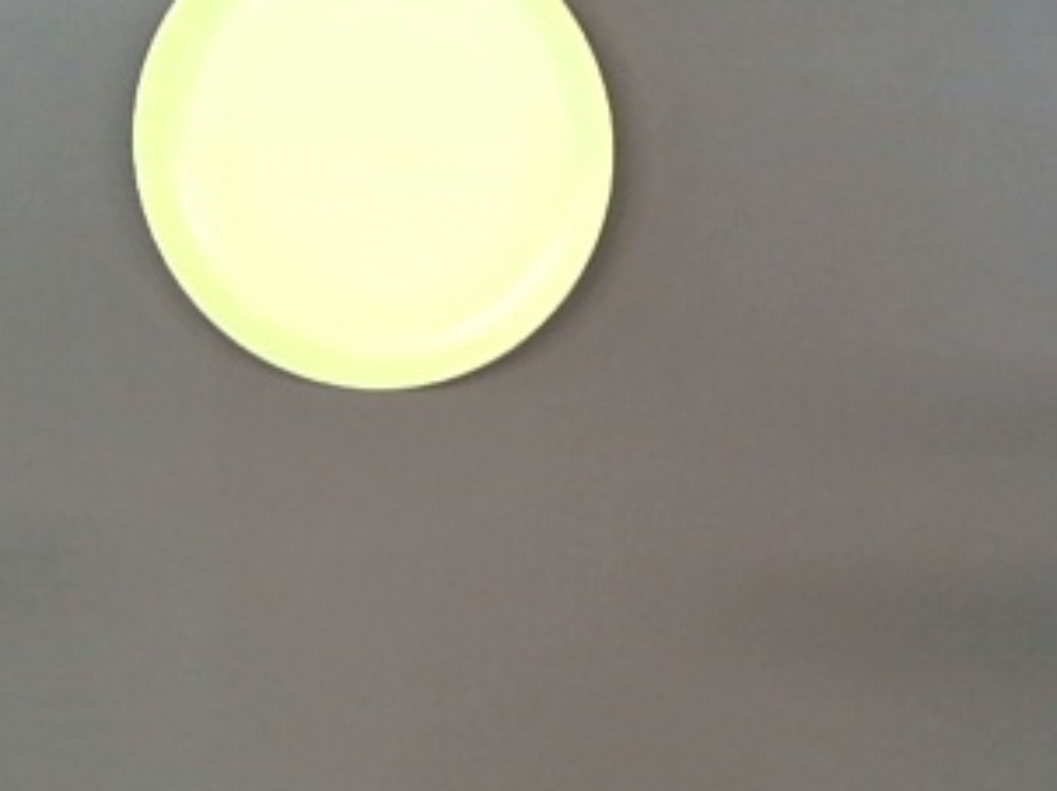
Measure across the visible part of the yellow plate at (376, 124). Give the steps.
Physical span ≈ 18.5 cm
Edges: (134, 145), (610, 145)
Span in the image = 610 - 134 = 476 px
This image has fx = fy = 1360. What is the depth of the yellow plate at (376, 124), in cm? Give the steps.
Distance = focal length * physical span / span in the image = 1360 * 18.5 / 476 = 52.9 cm
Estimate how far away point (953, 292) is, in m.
0.552
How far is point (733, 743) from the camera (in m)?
0.605
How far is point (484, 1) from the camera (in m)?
0.518
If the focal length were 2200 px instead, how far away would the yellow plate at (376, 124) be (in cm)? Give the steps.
Distance = focal length * physical span / span in the image = 2200 * 18.5 / 476 = 85.5 cm
